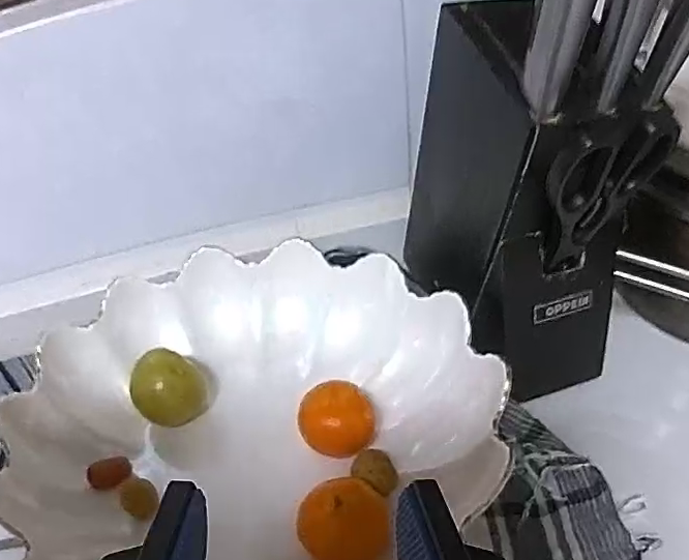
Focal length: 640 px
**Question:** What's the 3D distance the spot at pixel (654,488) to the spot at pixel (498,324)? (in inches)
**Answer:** 5.4

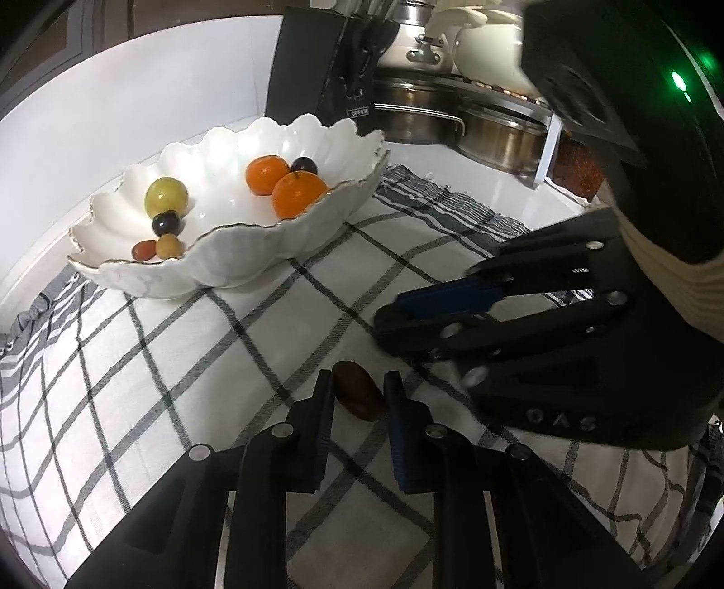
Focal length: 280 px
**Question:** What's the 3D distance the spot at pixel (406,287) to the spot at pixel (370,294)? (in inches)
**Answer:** 1.0

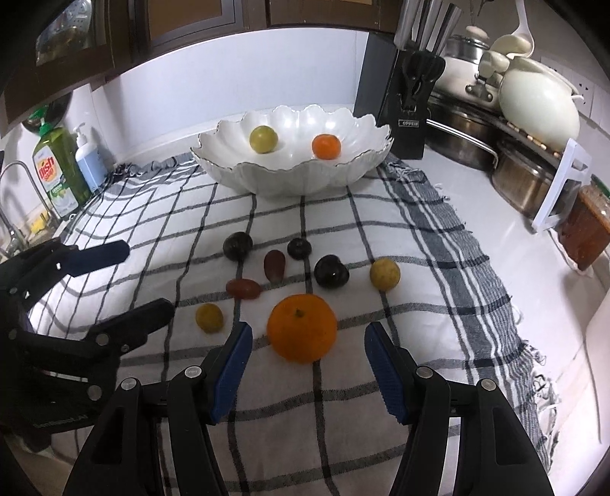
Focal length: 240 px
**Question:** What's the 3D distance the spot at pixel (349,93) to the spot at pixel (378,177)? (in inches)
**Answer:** 10.8

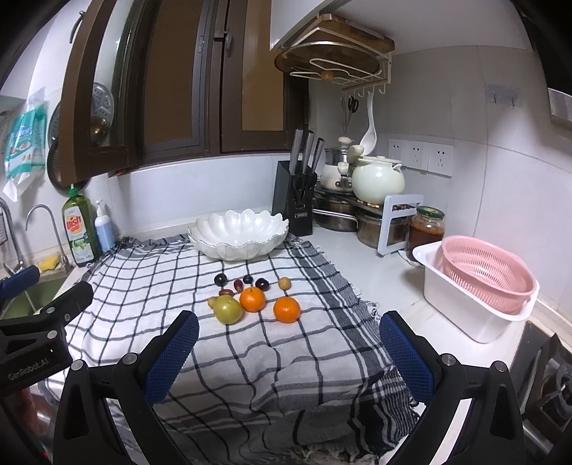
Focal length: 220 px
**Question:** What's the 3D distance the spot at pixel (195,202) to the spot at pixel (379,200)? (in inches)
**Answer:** 22.9

